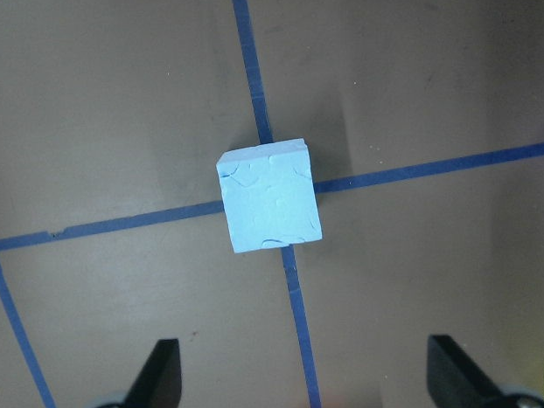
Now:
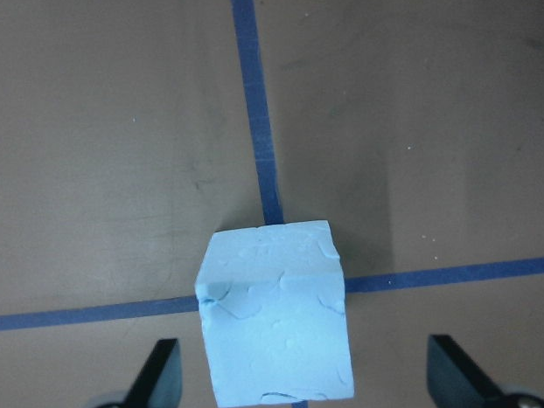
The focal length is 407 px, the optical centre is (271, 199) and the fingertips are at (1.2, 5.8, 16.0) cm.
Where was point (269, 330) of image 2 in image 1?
[265, 193]
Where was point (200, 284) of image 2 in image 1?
[219, 165]
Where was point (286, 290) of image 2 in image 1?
[273, 164]
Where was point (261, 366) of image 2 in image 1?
[261, 219]
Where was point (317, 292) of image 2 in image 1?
[293, 164]
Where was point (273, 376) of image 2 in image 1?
[268, 226]
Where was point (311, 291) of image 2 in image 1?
[289, 164]
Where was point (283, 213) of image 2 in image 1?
[272, 135]
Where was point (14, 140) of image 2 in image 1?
[85, 92]
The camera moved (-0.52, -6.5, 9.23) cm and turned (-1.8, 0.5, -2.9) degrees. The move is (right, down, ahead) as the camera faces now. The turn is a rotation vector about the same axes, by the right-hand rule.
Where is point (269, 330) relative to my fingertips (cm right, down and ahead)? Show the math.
Same point in image 1: (265, 193)
Lens distortion: small
Without the rotation = (265, 193) rotated by (1.8, -0.5, 2.9) degrees = (262, 180)
Parallax in y = 180 - 330 = -150 px
Pixels from centre = 180 - 199 = -19 px
Depth = (focal length * move down - pixels from centre * move ahead) / parallax = (407 * (-6.5) - (-19) * 9.23) / (-150) = (-2645.5 - (-175.37)) / (-150) = -2470.13 / (-150) = 16.5 cm
Right of the camera = (x - centre x) * depth / focal length = (269 - 271) * 16.5 / 407 = -0.1 cm
Down from the camera = (y - centre y) * depth / focal length = (330 - 199) * 16.5 / 407 = 5.3 cm
Offset = (right, down, depth) - fingertips = (-0.1, 5.3, 16.5) - (1.2, 5.8, 16.0) = (-1.3, -0.5, 0.5) cm
Between the fingers? maybe
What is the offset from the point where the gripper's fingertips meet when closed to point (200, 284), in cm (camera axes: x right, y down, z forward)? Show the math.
Same point in image 1: (219, 165)
Lens distortion: small
Without the rotation = (219, 165) rotated by (1.8, -0.5, 2.9) degrees = (217, 149)
Parallax in y = 149 - 284 = -135 px
Pixels from centre = 149 - 199 = -50 px
Depth = (focal length * move down - pixels from centre * move ahead) / parallax = (407 * (-6.5) - (-50) * 9.23) / (-135) = (-2645.5 - (-461.5)) / (-135) = -2184 / (-135) = 16.2 cm
Right of the camera = (x - centre x) * depth / focal length = (200 - 271) * 16.2 / 407 = -2.8 cm
Down from the camera = (y - centre y) * depth / focal length = (284 - 199) * 16.2 / 407 = 3.4 cm
Offset = (right, down, depth) - fingertips = (-2.8, 3.4, 16.2) - (1.2, 5.8, 16.0) = (-4.0, -2.4, 0.2) cm
Between the fingers? no
